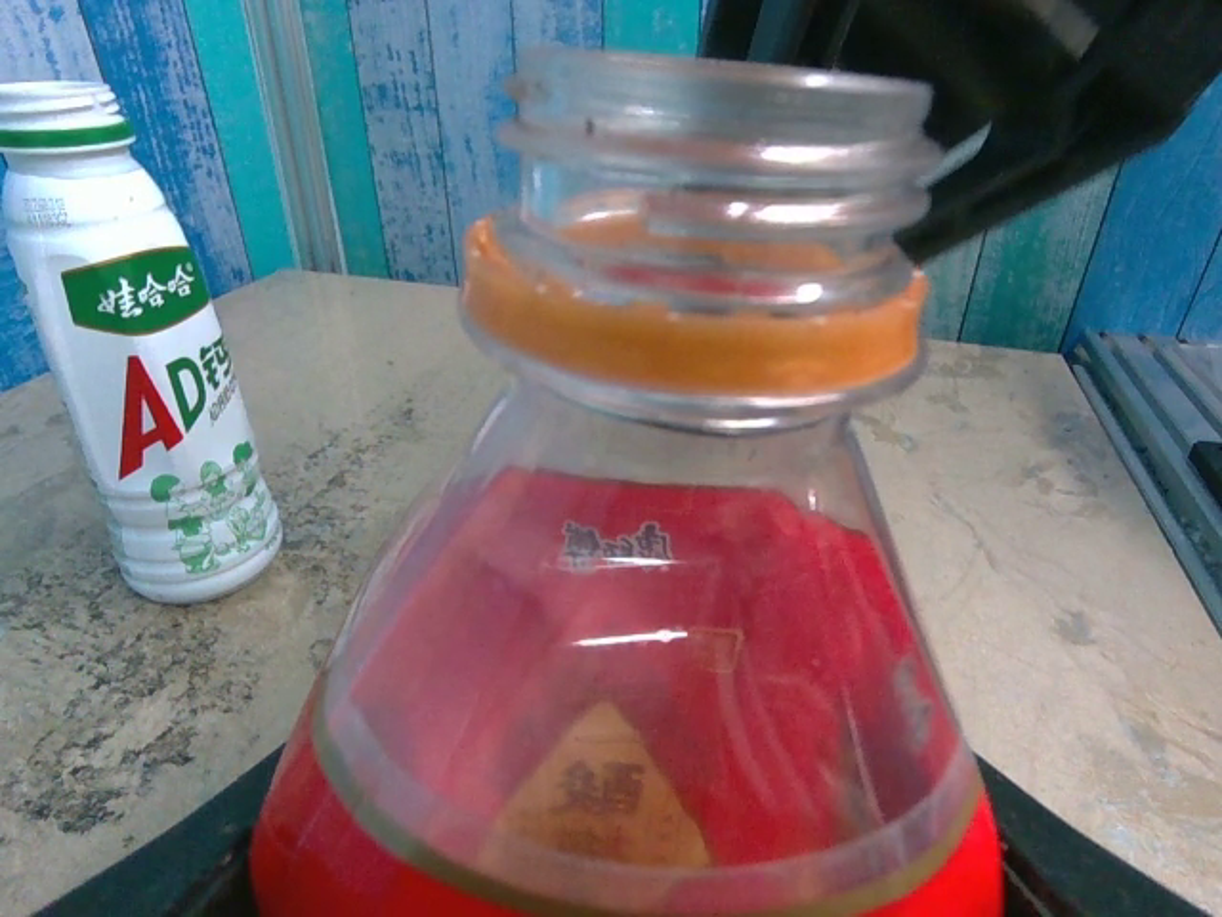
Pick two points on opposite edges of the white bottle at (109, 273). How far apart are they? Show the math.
Real size ≈ 19.6 cm
Edge pixels: (46, 83), (216, 594)
Size in the image = √((216 − 46)² + (594 − 83)²) = 539 px
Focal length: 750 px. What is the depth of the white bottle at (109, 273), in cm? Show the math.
Distance = focal length × real size ÷ size in the image = 750 × 19.6 ÷ 539 = 27.3 cm
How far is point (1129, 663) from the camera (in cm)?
29.6
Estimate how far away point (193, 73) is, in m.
0.62
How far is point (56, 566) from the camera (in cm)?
34.3
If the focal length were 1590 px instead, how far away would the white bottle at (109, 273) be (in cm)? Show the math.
Distance = focal length × real size ÷ size in the image = 1590 × 19.6 ÷ 539 = 57.8 cm
